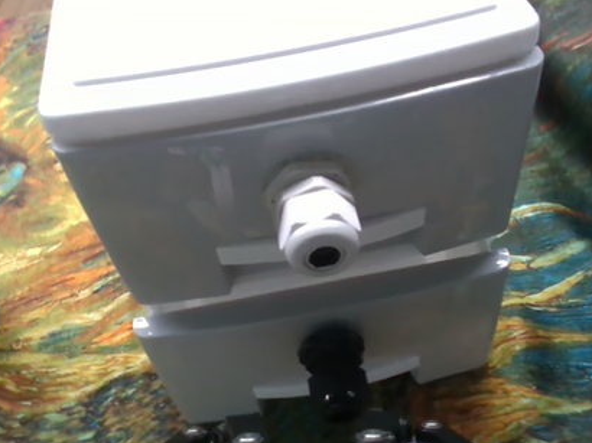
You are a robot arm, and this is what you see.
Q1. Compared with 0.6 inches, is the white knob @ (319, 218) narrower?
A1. no

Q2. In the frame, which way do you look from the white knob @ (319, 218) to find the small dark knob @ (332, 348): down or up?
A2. down

